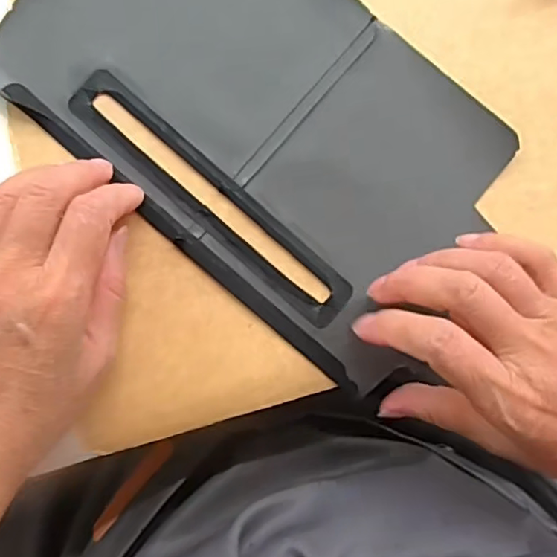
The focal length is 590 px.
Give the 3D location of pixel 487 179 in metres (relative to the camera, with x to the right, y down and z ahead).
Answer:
(0.113, -0.054, 0.319)

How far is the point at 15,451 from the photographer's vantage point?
249 millimetres

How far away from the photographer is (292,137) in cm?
30.6

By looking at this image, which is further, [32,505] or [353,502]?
[32,505]

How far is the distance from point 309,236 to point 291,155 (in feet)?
0.14

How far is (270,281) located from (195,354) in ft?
0.17

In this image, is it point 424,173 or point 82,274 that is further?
point 424,173

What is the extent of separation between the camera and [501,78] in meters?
0.32

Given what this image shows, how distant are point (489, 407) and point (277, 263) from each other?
0.12 metres

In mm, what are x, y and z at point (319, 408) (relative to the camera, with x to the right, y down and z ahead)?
(25, 81, 378)

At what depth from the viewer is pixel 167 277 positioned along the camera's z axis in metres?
0.30

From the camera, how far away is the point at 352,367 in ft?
1.02

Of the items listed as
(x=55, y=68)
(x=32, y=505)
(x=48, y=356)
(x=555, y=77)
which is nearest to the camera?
(x=48, y=356)

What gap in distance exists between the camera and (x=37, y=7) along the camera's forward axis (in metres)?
0.29

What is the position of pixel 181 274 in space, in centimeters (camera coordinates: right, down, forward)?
(-5.0, -0.2, 30.1)

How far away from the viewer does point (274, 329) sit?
30.5 centimetres

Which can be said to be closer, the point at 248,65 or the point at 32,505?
the point at 248,65

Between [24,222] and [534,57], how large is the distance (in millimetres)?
281

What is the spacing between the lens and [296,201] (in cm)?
30.7

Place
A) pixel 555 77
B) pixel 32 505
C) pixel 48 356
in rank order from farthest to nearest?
pixel 32 505, pixel 555 77, pixel 48 356

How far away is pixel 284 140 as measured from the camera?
1.004 feet

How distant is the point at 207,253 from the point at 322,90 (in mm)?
106

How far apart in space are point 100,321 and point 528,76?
10.32 inches
